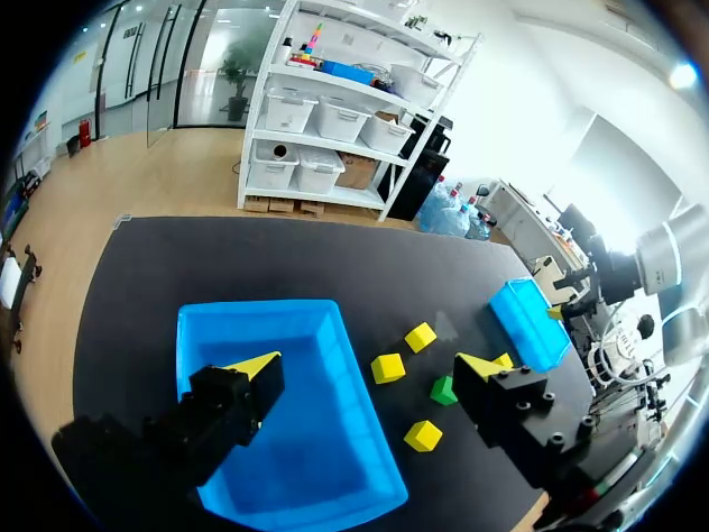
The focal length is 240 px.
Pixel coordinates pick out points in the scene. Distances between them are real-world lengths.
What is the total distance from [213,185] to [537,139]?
12.043 feet

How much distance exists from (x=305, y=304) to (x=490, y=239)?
2861 millimetres

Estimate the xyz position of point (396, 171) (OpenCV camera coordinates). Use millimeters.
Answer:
(321, -742, 1720)

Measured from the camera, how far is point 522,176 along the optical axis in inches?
97.91

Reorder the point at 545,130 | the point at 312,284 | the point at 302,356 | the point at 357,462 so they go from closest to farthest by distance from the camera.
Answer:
the point at 357,462
the point at 302,356
the point at 312,284
the point at 545,130

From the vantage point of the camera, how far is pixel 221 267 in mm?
309

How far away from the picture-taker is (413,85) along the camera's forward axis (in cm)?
110.6

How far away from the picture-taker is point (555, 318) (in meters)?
0.28

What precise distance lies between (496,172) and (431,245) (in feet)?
8.74

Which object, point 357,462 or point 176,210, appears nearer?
point 357,462

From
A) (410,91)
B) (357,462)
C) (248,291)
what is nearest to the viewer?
(357,462)

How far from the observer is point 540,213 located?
1.99 m

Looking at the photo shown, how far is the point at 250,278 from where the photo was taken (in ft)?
1.04

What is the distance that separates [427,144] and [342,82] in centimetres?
86.9

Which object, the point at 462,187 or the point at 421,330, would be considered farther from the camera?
the point at 462,187

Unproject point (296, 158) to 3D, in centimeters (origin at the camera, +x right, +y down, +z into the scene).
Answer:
(-36.8, -67.1, 134.6)

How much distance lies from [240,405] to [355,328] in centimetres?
26.7

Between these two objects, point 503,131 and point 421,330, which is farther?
point 503,131

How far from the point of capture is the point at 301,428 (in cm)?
20.8

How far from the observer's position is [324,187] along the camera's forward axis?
5.120 feet

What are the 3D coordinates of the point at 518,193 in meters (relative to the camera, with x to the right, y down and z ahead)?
(1.874, -0.851, 2.145)

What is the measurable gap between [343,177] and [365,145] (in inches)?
13.06

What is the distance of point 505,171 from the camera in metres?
2.39
